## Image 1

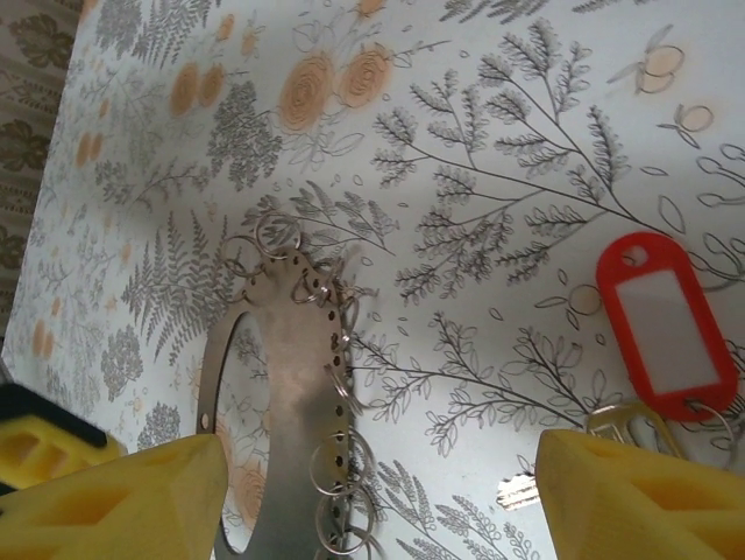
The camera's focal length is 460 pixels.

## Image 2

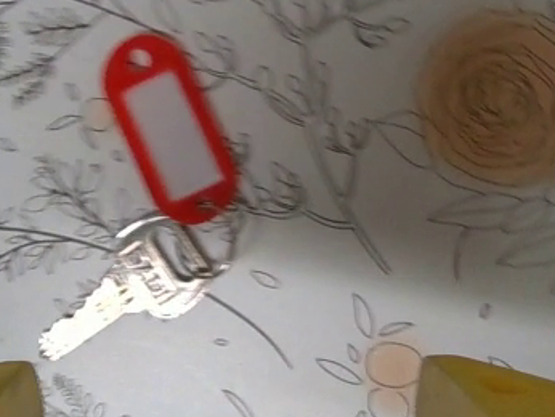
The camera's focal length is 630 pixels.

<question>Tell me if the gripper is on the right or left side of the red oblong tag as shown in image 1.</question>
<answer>left</answer>
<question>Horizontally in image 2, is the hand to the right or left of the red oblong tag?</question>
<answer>right</answer>
